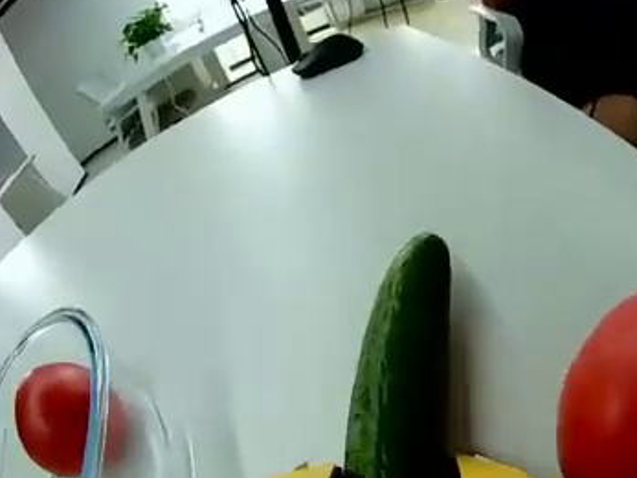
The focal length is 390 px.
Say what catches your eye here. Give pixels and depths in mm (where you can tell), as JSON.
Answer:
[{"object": "clear glass bowl", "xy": [52, 460]}, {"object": "person", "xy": [601, 2]}, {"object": "dark green cucumber", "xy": [401, 423], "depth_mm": 103}]

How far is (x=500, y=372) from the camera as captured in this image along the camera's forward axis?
0.456ft

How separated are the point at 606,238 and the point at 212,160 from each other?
0.366 m

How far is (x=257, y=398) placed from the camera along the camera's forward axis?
0.583 feet

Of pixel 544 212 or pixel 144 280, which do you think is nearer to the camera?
pixel 544 212

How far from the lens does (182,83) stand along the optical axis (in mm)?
2258

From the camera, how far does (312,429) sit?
0.509 ft

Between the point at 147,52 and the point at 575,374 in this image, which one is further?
the point at 147,52

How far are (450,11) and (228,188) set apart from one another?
150.20 inches

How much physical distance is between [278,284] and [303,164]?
0.401ft

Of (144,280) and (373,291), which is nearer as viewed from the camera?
(373,291)

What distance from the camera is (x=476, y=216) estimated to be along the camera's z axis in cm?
20.3

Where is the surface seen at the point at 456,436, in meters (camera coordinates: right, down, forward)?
(0.051, 0.076, 0.129)

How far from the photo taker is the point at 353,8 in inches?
148.88

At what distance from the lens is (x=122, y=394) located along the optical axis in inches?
8.55

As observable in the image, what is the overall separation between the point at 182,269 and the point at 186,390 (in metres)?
0.104

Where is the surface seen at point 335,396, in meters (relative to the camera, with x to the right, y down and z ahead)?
(0.006, 0.069, 0.163)

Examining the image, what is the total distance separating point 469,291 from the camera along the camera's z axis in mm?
173
